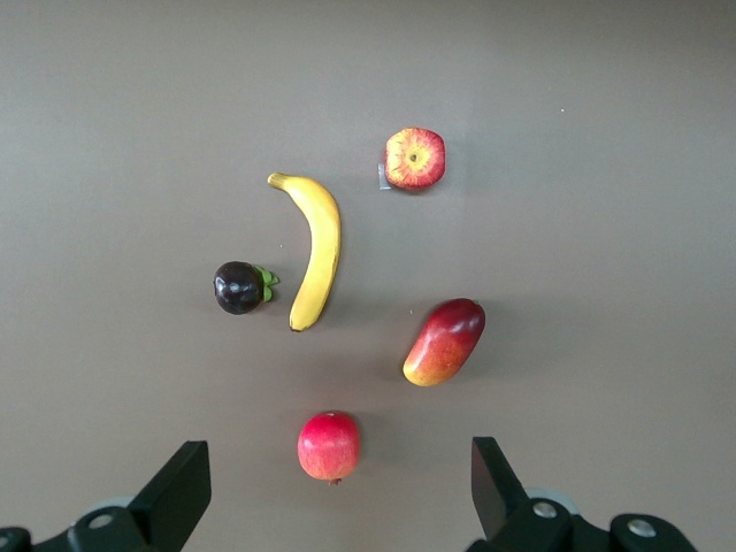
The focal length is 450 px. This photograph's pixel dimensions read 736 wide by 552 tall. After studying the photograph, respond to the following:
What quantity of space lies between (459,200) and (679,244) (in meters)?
0.272

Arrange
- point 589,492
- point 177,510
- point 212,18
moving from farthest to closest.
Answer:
point 589,492 → point 212,18 → point 177,510

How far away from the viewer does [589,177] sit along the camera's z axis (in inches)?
20.76

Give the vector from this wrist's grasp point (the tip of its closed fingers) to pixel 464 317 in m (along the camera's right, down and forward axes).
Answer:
(0.115, -0.020, 0.341)

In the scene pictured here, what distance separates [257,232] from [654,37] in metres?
0.515

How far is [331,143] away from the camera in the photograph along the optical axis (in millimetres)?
530

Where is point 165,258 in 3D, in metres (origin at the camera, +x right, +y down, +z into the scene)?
(-0.259, -0.029, 0.556)

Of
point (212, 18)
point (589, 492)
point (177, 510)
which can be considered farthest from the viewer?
point (589, 492)

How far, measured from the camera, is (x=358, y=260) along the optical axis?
549 millimetres

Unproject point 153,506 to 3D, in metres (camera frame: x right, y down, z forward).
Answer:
(-0.056, 0.058, 0.114)

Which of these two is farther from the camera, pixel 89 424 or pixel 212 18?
pixel 89 424

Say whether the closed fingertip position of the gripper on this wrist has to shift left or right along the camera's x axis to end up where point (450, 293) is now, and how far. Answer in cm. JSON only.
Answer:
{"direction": "right", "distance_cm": 10.7}

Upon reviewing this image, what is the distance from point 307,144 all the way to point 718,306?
0.540 m

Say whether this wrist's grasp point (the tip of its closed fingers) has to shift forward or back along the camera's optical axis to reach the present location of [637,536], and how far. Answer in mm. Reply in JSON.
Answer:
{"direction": "back", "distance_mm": 71}

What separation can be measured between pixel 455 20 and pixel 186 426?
604 mm

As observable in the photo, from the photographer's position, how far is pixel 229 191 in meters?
0.542

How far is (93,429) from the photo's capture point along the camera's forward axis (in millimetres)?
593

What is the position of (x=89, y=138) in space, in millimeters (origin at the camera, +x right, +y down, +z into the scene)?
(-344, -173, 537)

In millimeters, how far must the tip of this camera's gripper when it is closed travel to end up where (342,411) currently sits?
428

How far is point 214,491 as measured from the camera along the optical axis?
60.1cm

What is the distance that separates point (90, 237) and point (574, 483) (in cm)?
69.9

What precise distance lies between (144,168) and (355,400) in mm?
391

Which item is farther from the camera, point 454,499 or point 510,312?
point 454,499

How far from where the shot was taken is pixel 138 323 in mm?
569

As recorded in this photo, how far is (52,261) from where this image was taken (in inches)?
22.07

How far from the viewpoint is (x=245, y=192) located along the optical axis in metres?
0.541

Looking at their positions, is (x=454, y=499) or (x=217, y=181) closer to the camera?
(x=217, y=181)
